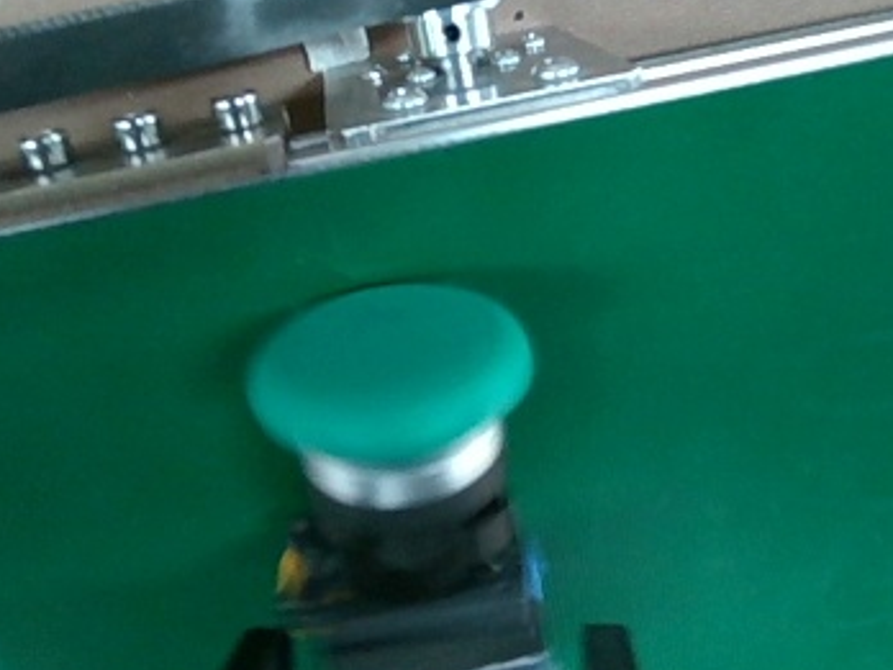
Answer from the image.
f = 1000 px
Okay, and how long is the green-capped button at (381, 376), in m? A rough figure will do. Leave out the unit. 0.04
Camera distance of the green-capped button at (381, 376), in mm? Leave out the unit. 147
